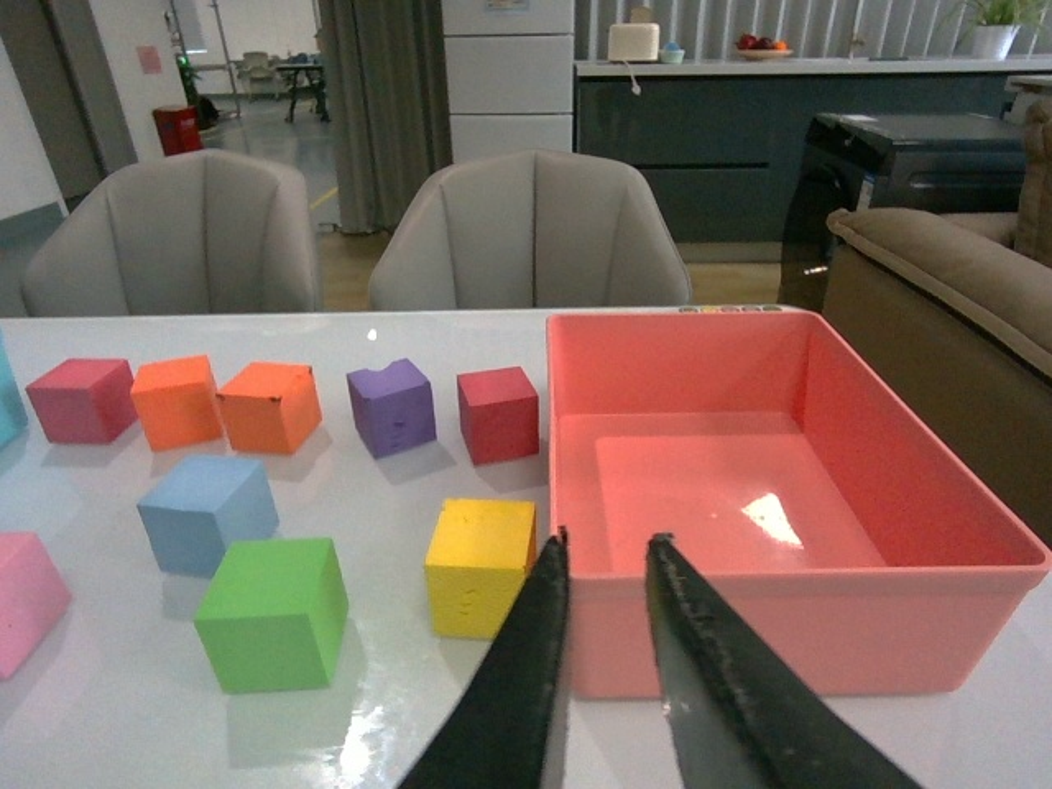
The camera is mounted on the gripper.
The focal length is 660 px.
What's the block at <272, 615>'s width, in mm?
roughly 89 mm

What distance separates the block at <272, 615> from the camera, in mm?
roughly 348 mm

The salmon-pink plastic bin at <740, 434> from the block at <272, 615>, distance, in mm?
roughly 424 mm

